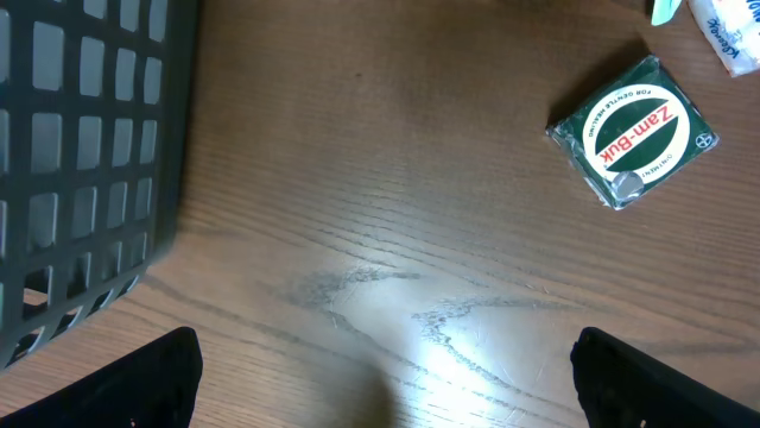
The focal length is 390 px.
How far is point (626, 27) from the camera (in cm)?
22.8
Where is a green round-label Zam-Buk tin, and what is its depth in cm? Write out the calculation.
Pixel: (628, 131)
Edges: (599, 90), (665, 178)
Span in pixels = √((665 - 599)² + (178 - 90)²) = 110 px
Real span ≈ 6.3 cm
Distance = focal length × real span / span in pixels = 390 × 6.3 / 110 = 22.3 cm
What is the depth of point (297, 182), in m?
0.280
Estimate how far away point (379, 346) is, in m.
0.290
